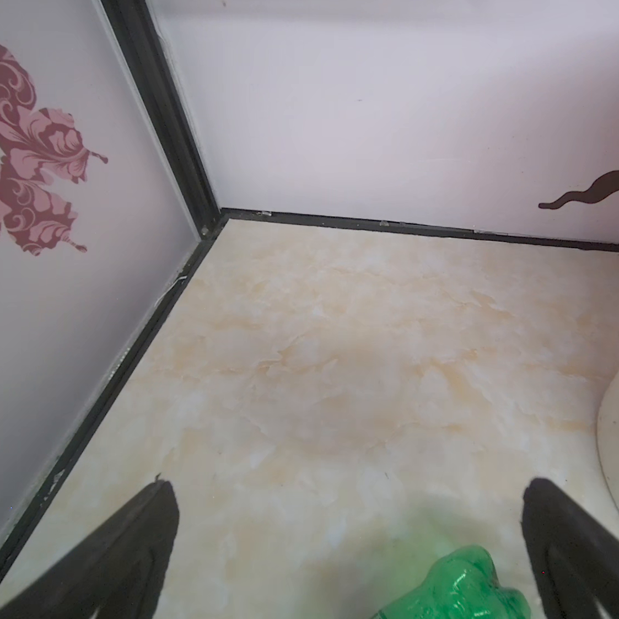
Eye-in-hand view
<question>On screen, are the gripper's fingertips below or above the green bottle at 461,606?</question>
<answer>Above.</answer>
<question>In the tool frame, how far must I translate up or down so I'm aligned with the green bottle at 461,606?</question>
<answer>Down by 14.7 cm.</answer>
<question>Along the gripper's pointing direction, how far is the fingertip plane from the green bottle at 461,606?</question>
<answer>4.8 cm.</answer>
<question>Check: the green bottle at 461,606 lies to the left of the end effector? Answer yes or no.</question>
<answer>No.</answer>
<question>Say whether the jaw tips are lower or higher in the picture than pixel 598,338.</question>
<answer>Lower.</answer>
